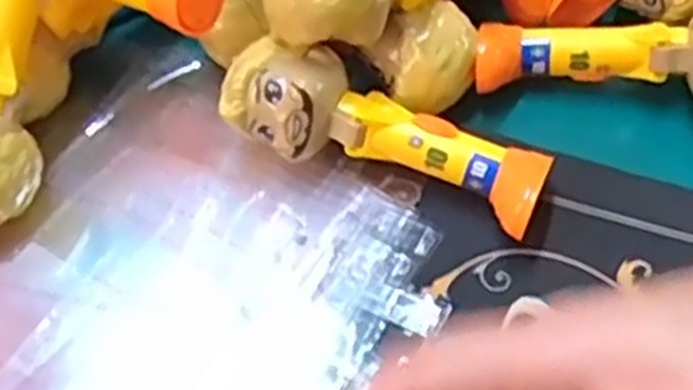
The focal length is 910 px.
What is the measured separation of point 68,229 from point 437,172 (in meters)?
0.138

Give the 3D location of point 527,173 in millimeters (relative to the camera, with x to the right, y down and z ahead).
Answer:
(64, -8, 317)

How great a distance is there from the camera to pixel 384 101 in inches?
13.38

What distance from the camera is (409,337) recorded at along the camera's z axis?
30.7 centimetres

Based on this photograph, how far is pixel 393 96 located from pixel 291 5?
0.057 meters

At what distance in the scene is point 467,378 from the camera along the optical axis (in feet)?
0.725

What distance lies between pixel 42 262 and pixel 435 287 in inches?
5.60

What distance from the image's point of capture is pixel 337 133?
0.334 m

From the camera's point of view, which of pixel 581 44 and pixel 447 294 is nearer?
pixel 447 294

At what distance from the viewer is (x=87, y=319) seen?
0.316 m

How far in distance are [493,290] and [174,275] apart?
11.3cm

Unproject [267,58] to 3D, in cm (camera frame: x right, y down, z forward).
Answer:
(-2.8, -4.9, 33.1)

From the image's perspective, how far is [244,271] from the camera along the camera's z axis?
1.063 ft

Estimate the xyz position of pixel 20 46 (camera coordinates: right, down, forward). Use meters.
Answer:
(-0.116, -0.053, 0.333)

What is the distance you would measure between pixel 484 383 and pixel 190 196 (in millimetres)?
159

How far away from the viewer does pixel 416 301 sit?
12.39 inches

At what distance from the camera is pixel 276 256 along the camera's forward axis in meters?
0.328

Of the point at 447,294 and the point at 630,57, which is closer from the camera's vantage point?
the point at 447,294

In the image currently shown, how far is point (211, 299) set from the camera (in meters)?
0.318
